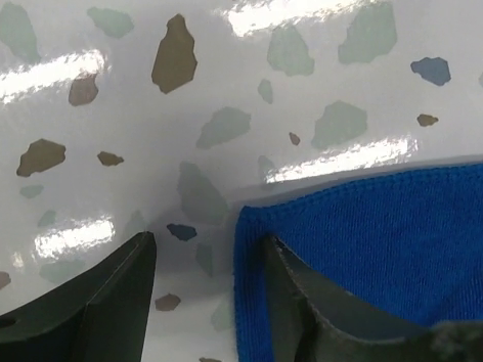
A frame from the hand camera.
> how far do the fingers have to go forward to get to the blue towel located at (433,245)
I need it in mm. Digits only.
5
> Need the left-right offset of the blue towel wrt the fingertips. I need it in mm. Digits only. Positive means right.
91
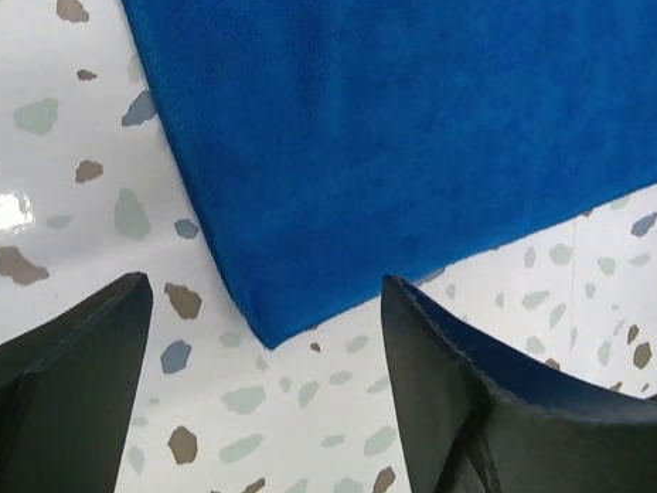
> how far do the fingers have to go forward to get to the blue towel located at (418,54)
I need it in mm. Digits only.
107
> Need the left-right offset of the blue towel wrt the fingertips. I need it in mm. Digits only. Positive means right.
59
